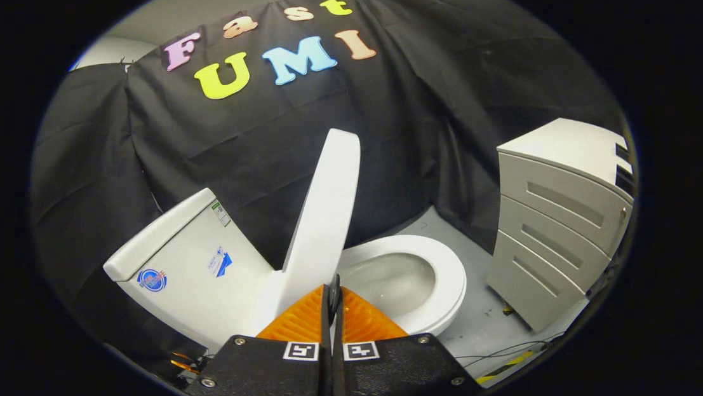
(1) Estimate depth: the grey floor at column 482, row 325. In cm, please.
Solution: 48.3
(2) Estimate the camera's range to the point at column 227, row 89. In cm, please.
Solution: 74.1
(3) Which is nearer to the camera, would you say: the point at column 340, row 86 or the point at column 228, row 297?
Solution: point at column 228, row 297
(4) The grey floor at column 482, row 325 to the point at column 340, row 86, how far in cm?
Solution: 132.8
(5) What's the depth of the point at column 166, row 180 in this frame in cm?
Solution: 73.8
